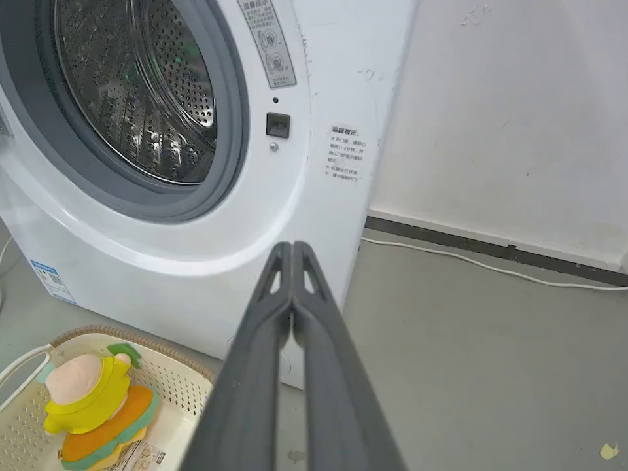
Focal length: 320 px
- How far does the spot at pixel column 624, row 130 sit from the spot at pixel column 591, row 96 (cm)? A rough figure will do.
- 10 cm
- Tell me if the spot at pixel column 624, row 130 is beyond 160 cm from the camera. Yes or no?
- no
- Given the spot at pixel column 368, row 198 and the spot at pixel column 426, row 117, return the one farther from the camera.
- the spot at pixel column 426, row 117
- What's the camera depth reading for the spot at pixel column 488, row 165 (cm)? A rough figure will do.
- 78 cm
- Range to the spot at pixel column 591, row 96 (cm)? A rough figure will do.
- 64 cm
